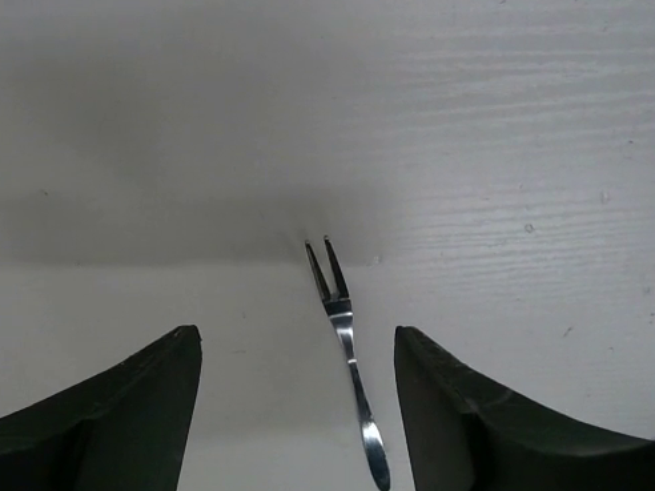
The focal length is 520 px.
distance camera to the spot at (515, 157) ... 158 millimeters
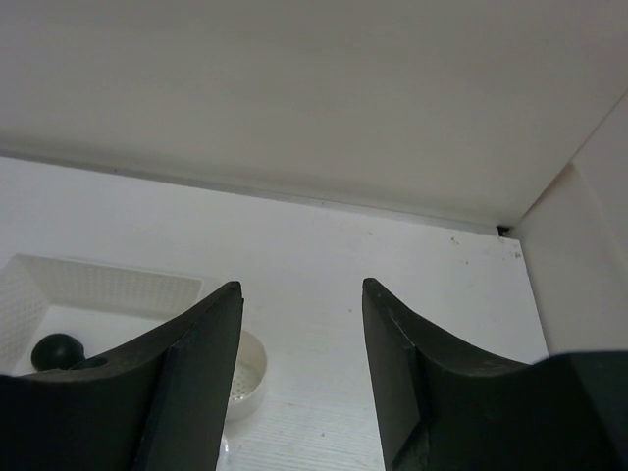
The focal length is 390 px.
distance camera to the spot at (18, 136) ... 600 millimeters
